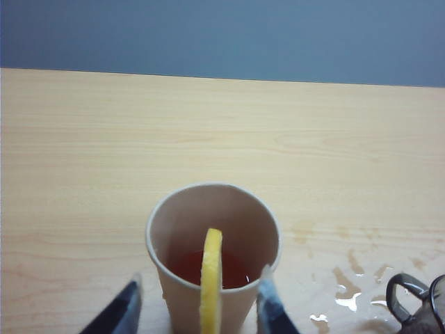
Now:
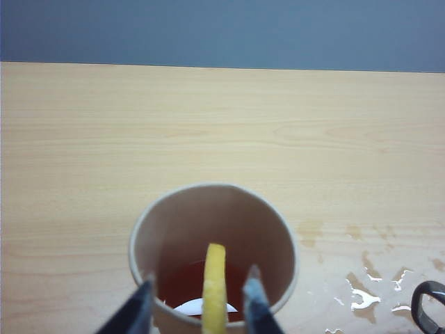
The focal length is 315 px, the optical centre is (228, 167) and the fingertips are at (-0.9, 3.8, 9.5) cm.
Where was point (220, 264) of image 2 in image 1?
[216, 242]
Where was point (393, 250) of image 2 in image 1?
[377, 249]
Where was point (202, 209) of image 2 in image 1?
[206, 205]
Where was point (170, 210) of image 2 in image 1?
[178, 205]
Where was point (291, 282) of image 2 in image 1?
[274, 262]
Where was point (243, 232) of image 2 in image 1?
[240, 225]
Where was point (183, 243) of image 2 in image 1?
[189, 234]
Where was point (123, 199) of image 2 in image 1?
[137, 196]
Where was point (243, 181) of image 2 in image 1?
[244, 184]
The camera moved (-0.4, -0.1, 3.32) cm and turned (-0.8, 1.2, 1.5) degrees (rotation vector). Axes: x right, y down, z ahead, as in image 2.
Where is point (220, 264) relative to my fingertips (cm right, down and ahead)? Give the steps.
Match in image 1: (216, 242)
Lens distortion: small
Corrected for the turn = (216, 242) rotated by (0.8, -1.2, -1.5) degrees = (211, 238)
Parallax in y = 238 - 264 = -26 px
Pixels from centre = 238 - 167 = 71 px
Depth = (focal length · move down - pixels from centre · move ahead) / parallax = (315 · (-0.1) - 71 · 3.32) / (-26) = (-31.5 - 235.72) / (-26) = -267.22 / (-26) = 10.3 cm
Right of the camera = (x - centre x) · depth / focal length = (220 - 228) · 10.3 / 315 = -0.3 cm
Down from the camera = (y - centre y) · depth / focal length = (264 - 167) · 10.3 / 315 = 3.2 cm
Offset = (right, down, depth) - fingertips = (-0.3, 3.2, 10.3) - (-0.9, 3.8, 9.5) = (0.6, -0.6, 0.8) cm
Would closing now pinch that exact spot? maybe
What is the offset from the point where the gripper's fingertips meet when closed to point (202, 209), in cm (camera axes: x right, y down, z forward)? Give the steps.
Match in image 1: (206, 205)
Lens distortion: small
Corrected for the turn = (206, 205) rotated by (0.8, -1.2, -1.5) degrees = (200, 201)
Parallax in y = 201 - 209 = -8 px, too small to triangulate
Estimated depth ≈ 17.3 cm
Right of the camera = (x - centre x) · depth / focal length = (202 - 228) · 17.3 / 315 = -1.4 cm
Down from the camera = (y - centre y) · depth / focal length = (209 - 167) · 17.3 / 315 = 2.3 cm
Offset = (right, down, depth) - fingertips = (-1.4, 2.3, 17.3) - (-0.9, 3.8, 9.5) = (-0.5, -1.5, 7.8) cm
Would closing now pinch that exact spot? no
